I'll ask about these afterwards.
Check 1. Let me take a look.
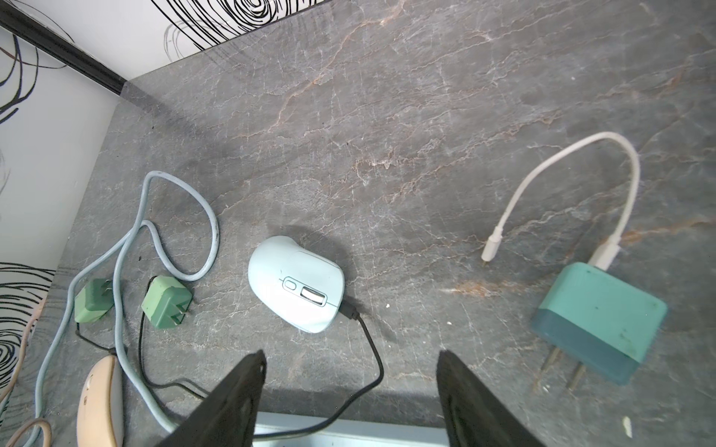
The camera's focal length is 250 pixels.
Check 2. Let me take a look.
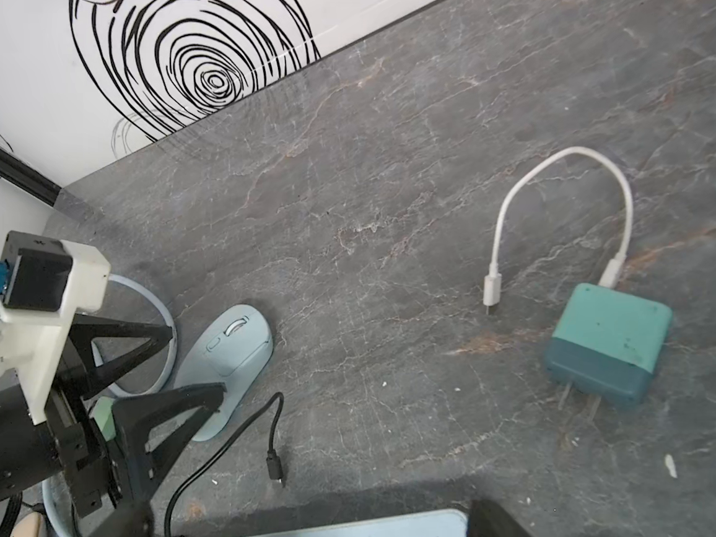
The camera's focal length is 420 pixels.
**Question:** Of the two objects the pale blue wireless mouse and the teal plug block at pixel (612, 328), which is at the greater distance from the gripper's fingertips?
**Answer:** The pale blue wireless mouse.

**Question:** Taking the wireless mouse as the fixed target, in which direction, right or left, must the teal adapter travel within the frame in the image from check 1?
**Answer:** Left.

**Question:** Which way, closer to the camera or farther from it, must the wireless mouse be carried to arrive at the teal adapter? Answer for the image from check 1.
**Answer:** Closer.

